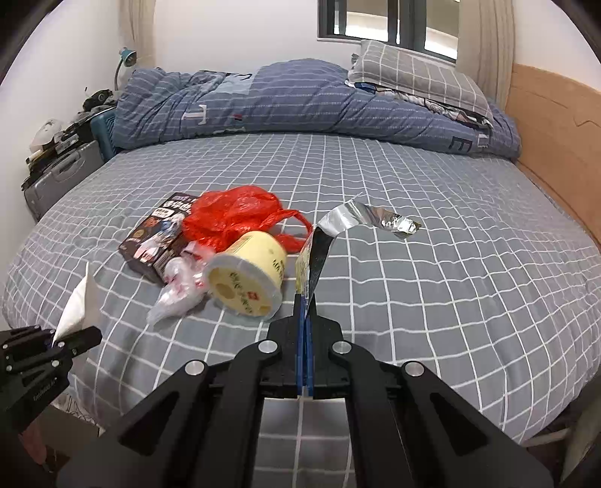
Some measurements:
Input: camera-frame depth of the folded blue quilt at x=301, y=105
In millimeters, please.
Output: The camera is 724 mm from the folded blue quilt at x=301, y=105.
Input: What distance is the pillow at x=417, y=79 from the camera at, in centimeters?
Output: Estimated at 68 cm.
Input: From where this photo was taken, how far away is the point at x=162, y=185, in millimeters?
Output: Looks like 501 mm.
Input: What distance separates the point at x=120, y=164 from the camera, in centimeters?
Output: 68 cm.
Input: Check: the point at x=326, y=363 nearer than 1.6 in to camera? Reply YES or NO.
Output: NO
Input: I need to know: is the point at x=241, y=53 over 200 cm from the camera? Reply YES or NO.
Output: NO
